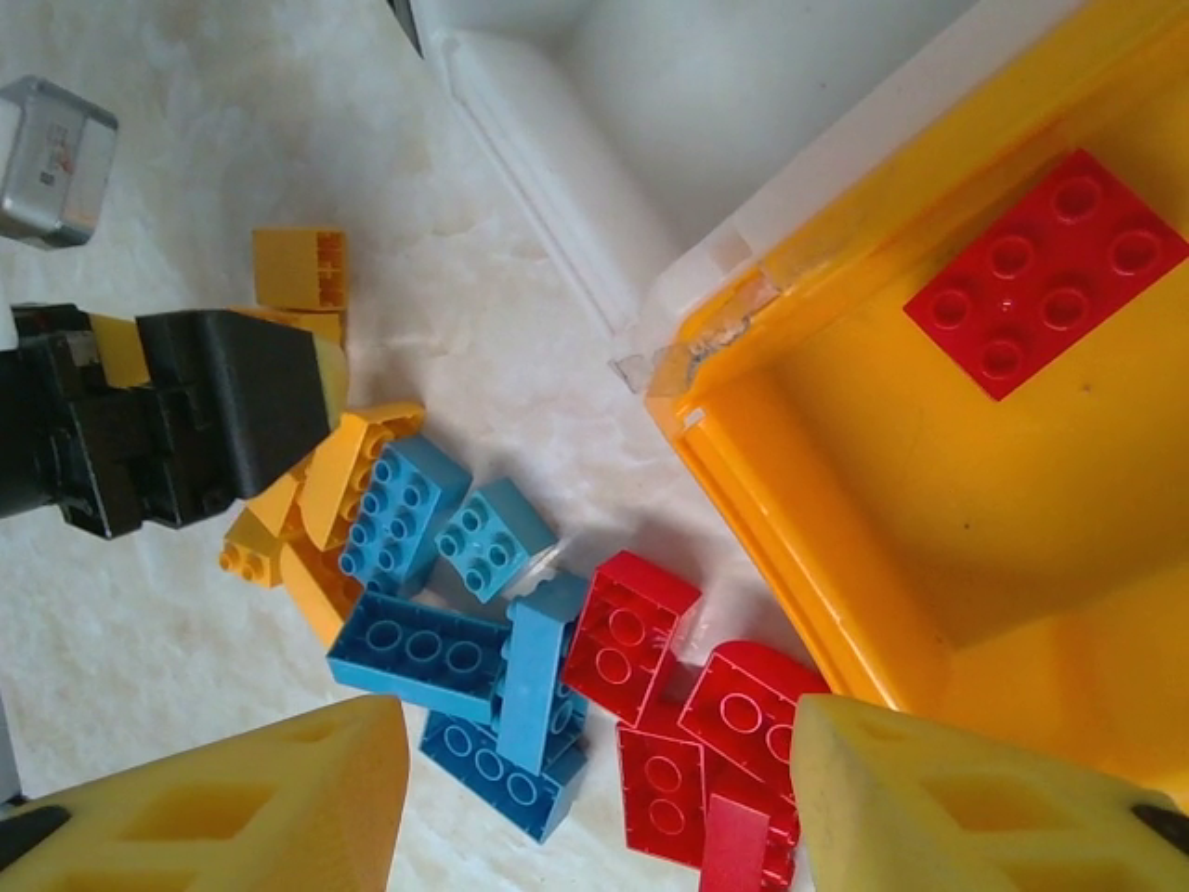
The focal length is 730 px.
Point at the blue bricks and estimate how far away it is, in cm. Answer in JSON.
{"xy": [448, 642], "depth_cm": 27.8}
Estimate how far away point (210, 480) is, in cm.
22.3
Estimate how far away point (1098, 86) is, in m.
0.12
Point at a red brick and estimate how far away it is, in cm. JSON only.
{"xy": [1045, 270], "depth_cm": 16.0}
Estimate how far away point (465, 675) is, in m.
0.27
